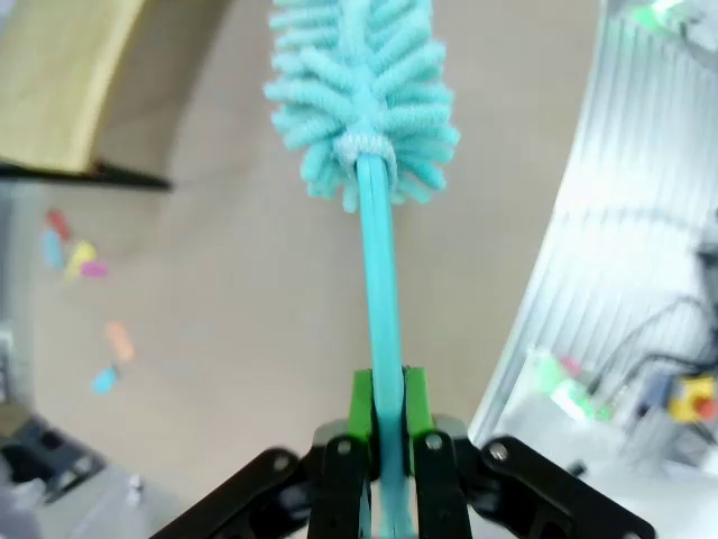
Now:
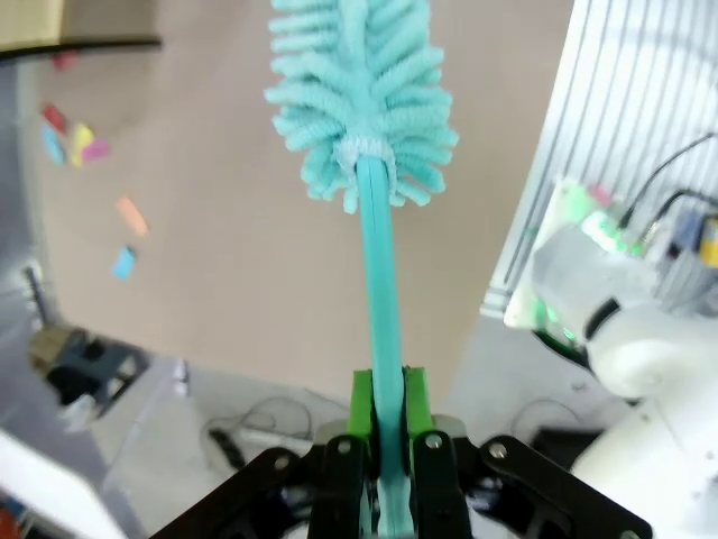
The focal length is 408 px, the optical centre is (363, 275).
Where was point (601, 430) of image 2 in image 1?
out of view
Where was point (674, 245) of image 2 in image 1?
[641, 405]
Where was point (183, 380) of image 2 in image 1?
[137, 488]
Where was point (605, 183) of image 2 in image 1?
[575, 354]
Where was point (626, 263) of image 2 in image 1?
[592, 427]
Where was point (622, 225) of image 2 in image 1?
[590, 392]
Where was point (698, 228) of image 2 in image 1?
[665, 387]
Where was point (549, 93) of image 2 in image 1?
[527, 279]
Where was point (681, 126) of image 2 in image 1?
[652, 295]
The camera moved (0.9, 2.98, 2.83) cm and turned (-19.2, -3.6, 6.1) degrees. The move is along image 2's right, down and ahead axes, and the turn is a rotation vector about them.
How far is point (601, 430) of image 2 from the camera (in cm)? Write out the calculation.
In image 1: out of view, so can't triangulate
Depth: about 169.9 cm
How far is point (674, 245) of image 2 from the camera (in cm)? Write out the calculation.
In image 1: (641, 405)
Lens distortion: too large to triangulate
Depth: about 51.9 cm
